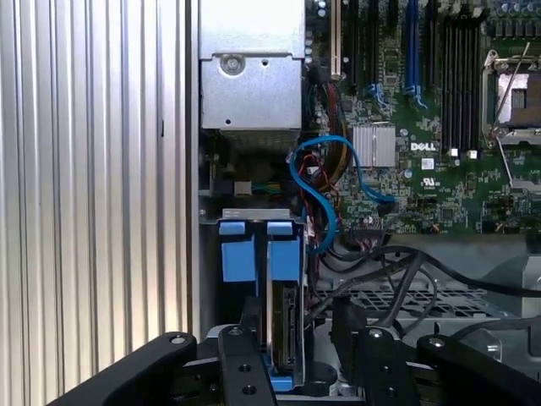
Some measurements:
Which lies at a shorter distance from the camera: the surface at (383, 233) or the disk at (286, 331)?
the disk at (286, 331)
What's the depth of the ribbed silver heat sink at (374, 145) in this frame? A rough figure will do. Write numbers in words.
thirty-five centimetres
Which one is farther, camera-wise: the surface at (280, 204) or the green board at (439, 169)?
the green board at (439, 169)
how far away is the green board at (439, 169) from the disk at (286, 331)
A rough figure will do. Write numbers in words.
twenty-five centimetres
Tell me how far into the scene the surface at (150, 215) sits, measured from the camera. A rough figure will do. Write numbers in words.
thirty-seven centimetres
